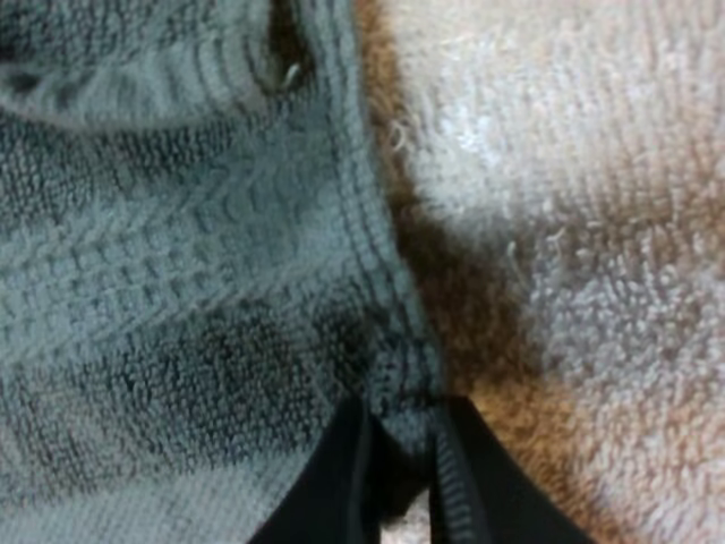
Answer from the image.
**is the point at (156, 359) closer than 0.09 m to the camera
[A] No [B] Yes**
A

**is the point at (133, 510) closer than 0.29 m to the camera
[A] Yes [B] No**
A

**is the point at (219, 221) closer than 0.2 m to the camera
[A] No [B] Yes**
B

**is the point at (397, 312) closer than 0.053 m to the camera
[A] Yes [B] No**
B

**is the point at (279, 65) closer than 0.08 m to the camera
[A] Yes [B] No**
B

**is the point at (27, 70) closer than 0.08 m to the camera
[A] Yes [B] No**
B

